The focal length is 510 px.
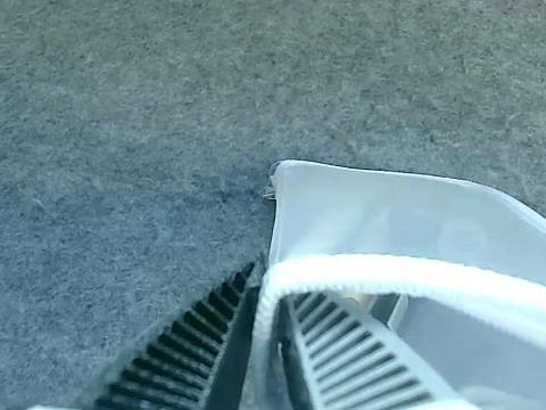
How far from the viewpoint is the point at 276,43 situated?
1.137ft

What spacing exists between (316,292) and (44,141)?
0.837 ft

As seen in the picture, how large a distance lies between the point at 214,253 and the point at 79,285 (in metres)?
0.073

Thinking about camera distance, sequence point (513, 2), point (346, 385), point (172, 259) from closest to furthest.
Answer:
point (346, 385), point (172, 259), point (513, 2)

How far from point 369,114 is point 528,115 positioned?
100 millimetres

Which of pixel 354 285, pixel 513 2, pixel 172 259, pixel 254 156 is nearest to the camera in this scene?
pixel 354 285

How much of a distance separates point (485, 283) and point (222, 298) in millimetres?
59

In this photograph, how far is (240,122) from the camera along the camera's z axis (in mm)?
321

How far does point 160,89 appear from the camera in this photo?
332 mm

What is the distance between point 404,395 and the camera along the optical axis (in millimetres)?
86

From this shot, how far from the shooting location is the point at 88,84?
1.096ft

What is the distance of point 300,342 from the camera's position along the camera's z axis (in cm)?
10.5

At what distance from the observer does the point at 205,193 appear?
301 mm

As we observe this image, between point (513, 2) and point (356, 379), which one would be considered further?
point (513, 2)

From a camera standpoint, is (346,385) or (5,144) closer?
(346,385)

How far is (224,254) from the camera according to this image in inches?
11.23

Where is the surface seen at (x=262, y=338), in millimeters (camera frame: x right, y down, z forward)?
(-3, 31, 121)

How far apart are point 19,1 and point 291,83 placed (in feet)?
0.670

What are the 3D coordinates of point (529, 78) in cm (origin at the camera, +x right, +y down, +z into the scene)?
(16.8, -8.3, 33.3)

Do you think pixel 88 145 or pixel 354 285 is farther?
pixel 88 145

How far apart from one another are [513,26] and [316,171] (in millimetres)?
180

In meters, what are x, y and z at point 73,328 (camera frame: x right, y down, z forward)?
(-0.103, 0.064, 0.270)

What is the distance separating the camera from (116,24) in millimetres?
355
